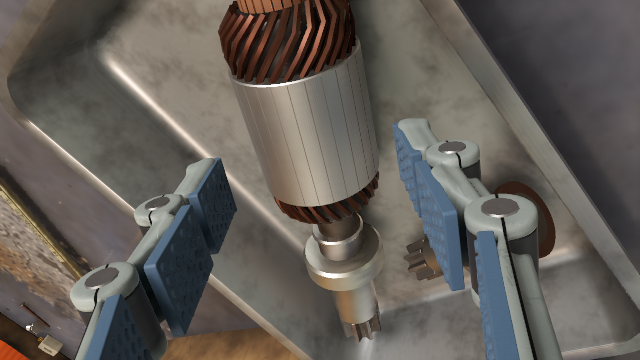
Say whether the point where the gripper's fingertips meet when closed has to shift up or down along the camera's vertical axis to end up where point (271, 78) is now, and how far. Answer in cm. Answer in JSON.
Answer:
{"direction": "up", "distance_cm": 4.0}

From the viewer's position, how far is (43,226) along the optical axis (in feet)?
1.203

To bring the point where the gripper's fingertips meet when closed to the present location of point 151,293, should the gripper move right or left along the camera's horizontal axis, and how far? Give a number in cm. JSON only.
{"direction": "left", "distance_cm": 4.3}

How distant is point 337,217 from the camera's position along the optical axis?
0.208 meters

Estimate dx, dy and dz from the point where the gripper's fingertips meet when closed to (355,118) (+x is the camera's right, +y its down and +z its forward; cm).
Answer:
(1.7, -2.8, 1.6)

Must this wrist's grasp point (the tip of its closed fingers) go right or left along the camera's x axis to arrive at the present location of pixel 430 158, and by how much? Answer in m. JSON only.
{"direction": "right", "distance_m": 0.037}

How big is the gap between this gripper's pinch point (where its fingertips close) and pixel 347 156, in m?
0.028

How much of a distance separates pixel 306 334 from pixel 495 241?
21.4 centimetres

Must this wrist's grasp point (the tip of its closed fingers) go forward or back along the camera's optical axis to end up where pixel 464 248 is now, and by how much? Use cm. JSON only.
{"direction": "back", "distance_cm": 4.3}

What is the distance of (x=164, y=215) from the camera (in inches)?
5.79

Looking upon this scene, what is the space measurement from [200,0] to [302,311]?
0.187 meters

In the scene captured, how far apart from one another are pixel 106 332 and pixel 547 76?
0.188 meters

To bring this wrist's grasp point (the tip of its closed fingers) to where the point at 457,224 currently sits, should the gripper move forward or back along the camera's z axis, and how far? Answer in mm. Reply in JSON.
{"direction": "back", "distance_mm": 56}

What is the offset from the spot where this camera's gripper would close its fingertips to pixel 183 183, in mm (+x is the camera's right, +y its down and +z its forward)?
(-45, -2, -2)

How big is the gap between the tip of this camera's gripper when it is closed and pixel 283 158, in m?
0.025

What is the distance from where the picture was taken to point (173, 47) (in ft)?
0.772

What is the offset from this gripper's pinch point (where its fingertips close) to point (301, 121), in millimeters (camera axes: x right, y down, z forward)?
(-3, -25, 6)

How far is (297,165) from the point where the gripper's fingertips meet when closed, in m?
0.022

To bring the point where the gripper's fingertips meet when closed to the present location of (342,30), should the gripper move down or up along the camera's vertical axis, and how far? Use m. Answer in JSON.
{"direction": "up", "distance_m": 0.057}

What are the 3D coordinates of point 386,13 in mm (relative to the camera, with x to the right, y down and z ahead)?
(28, -69, 197)
